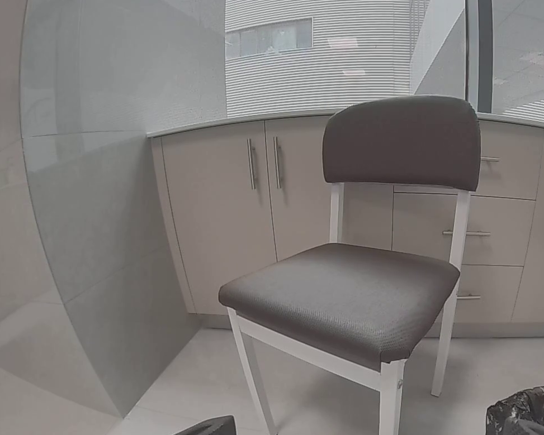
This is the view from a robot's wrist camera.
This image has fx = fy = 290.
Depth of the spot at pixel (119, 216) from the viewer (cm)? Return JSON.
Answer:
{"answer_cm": 88.3}
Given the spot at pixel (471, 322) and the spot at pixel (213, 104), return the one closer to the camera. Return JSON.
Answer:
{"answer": "spot at pixel (471, 322)"}
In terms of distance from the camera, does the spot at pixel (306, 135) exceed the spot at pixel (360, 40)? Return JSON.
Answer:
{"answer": false}
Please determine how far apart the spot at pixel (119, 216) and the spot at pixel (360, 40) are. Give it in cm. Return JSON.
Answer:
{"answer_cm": 117.9}
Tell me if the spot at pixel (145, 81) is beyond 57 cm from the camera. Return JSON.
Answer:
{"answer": true}
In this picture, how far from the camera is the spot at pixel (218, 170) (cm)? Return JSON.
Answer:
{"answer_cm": 96.2}
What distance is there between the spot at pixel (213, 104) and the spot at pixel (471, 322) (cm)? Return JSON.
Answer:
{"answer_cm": 142.6}
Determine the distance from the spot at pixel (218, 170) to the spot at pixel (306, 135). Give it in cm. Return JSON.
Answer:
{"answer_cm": 30.1}
